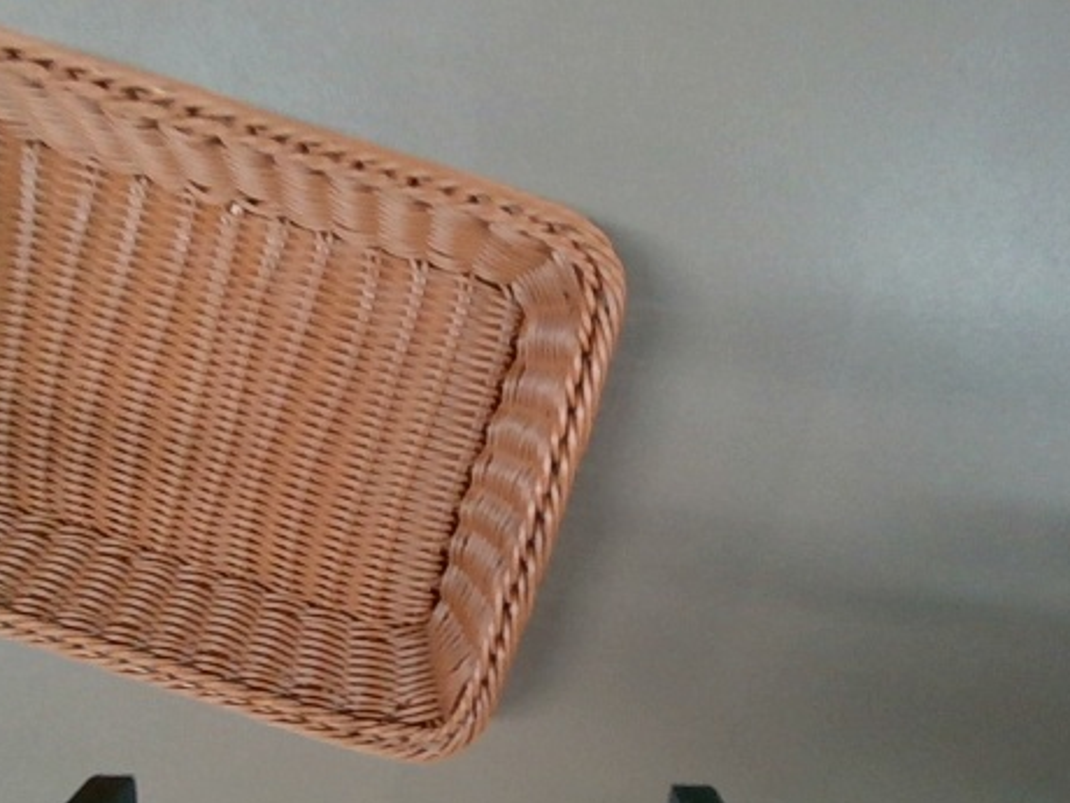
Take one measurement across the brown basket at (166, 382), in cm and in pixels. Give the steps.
Physical size ≈ 24.5 cm
Edges: (46, 644), (220, 99)
Size in the image = √((220 − 46)² + (644 − 99)²) = 572 px
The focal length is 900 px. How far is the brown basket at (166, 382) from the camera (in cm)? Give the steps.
Distance = focal length × physical size / size in the image = 900 × 24.5 / 572 = 38.5 cm
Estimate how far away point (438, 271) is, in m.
0.40
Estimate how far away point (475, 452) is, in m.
0.43
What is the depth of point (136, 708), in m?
0.48
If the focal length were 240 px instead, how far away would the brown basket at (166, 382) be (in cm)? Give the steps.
Distance = focal length × physical size / size in the image = 240 × 24.5 / 572 = 10.3 cm
